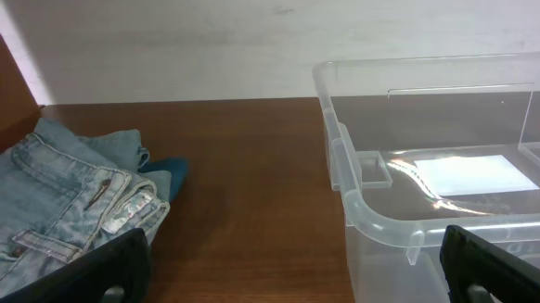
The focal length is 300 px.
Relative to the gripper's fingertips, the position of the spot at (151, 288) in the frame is lower.
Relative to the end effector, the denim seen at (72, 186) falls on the left.
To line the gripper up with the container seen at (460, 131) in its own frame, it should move 22.7 cm to the right and 10.6 cm down.
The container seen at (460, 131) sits 40.1 cm from the gripper's fingertips.
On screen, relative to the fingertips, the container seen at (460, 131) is higher.
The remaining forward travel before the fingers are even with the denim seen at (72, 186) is 15.1 cm.
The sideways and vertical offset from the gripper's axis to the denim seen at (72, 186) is 20.4 cm to the left and 8.7 cm down.
